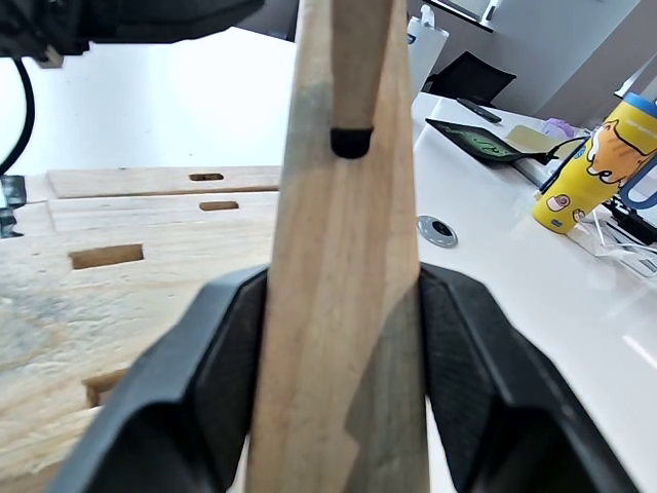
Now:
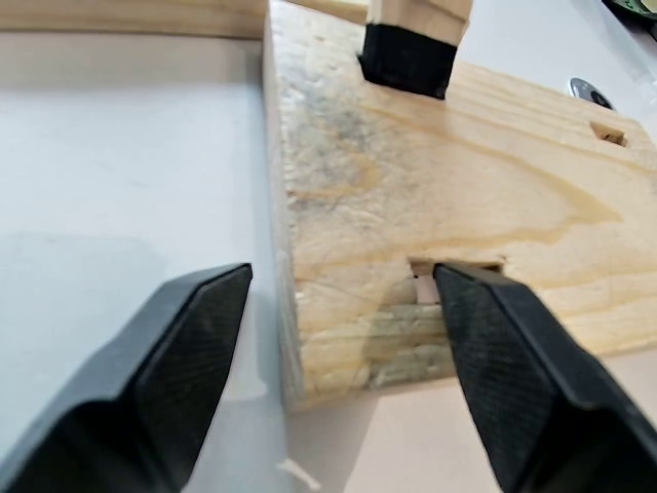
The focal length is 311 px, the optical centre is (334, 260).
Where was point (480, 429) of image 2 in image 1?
on the gripper
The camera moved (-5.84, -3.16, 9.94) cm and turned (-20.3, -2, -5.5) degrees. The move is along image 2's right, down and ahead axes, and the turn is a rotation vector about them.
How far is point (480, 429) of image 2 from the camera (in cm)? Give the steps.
In image 1: it moves with the camera, so can't triangulate
Depth by eye ≈ 7.5 cm
